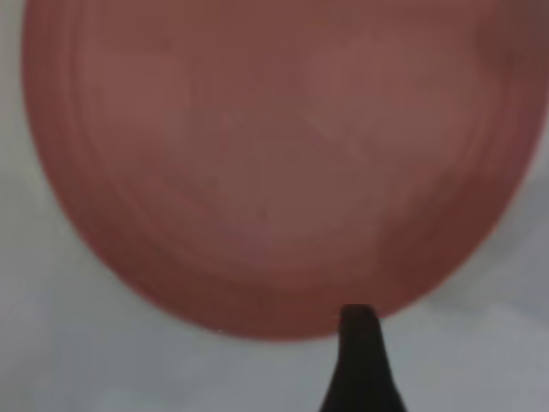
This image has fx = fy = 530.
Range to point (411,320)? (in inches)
about 8.9in
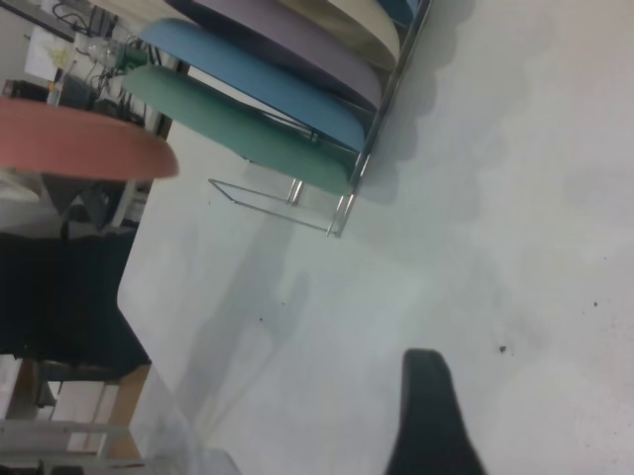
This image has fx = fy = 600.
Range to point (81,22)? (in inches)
about 85.4in
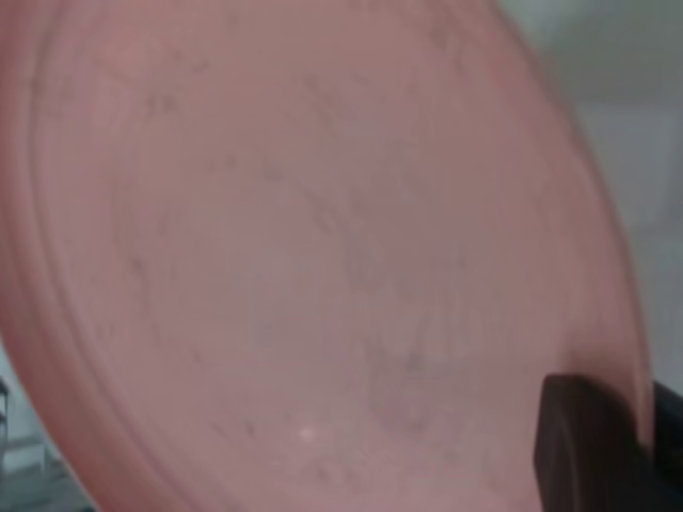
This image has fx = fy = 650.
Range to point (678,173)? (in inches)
about 6.7in
